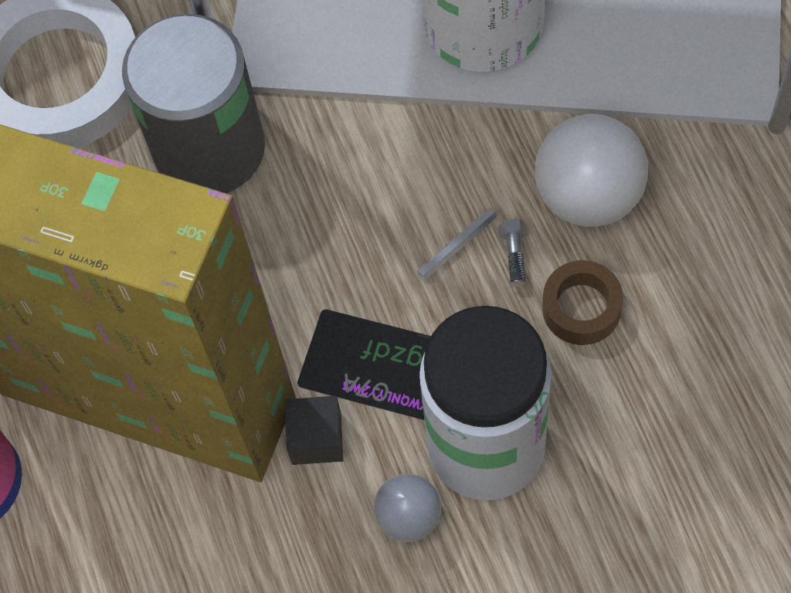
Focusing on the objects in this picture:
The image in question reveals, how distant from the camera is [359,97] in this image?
112.9 cm

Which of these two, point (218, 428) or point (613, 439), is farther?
point (613, 439)

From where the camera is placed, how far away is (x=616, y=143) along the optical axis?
40.61 inches

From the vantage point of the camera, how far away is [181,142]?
1.036 m

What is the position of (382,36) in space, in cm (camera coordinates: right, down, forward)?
(-0.9, -17.4, 114.1)

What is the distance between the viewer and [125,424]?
101.6cm

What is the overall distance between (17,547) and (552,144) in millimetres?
405

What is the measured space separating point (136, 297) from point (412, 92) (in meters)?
0.381

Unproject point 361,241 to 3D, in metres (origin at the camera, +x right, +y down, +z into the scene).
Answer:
(-0.022, -0.035, 1.089)

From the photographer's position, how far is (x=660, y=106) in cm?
110.9

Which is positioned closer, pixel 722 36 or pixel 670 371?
pixel 670 371

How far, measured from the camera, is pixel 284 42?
114.4 cm

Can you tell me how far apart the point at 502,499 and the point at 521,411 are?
0.138m

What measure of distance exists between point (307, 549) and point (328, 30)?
0.356 meters

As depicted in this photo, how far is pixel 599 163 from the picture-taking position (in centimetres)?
102.6

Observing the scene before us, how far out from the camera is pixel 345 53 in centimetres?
113.8
